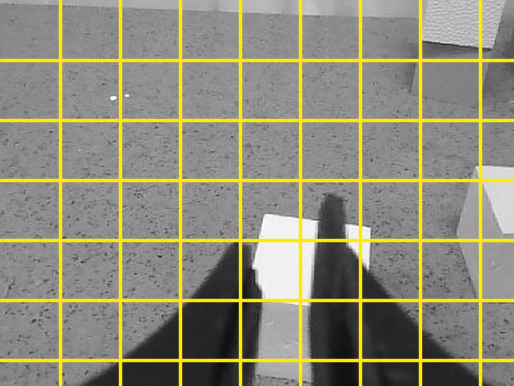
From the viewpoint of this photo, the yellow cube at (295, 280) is 31.5 cm away.
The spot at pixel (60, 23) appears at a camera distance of 65.6 cm.
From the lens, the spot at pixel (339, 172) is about 47.7 cm away.
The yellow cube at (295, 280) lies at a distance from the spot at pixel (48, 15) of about 48.3 cm.
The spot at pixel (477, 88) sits 53.8 cm from the camera.
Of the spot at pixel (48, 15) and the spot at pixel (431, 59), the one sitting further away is the spot at pixel (48, 15).
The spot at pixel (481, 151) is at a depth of 49.9 cm.
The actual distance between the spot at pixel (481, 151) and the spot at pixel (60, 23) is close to 43.8 cm.
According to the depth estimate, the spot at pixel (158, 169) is 47.8 cm from the camera.
